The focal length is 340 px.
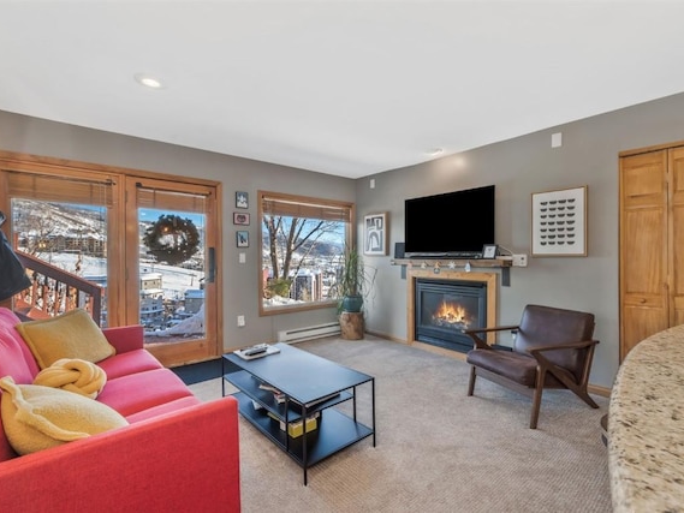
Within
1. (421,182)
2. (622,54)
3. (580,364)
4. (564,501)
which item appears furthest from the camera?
(421,182)

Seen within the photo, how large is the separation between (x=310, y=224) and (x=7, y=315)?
3287 mm

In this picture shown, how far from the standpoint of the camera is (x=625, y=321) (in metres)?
2.75

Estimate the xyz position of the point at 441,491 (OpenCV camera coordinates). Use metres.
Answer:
(0.52, 1.23, 1.73)

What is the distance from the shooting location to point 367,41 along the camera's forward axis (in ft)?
6.32

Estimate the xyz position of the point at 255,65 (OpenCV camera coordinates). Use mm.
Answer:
(-555, -1238, 2200)

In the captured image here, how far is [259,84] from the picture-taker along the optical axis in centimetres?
244

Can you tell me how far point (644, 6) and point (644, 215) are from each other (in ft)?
5.64

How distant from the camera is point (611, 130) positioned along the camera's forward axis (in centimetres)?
279

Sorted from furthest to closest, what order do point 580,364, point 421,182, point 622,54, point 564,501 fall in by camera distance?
point 421,182
point 580,364
point 622,54
point 564,501

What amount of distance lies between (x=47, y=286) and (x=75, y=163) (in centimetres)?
116

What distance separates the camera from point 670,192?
8.34ft

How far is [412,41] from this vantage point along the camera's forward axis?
6.29 ft

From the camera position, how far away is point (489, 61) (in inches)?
82.3

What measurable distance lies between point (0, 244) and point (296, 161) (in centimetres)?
286

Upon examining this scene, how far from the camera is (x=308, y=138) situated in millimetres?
3508

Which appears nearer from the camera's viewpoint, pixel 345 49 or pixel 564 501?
pixel 564 501

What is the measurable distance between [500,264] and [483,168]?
44.0 inches

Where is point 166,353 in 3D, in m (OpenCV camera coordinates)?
(-1.91, 1.06, 3.77)

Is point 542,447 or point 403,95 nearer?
point 542,447

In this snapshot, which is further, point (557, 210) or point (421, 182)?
point (421, 182)

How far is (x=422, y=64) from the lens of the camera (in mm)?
2133

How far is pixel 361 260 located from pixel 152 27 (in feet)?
12.7
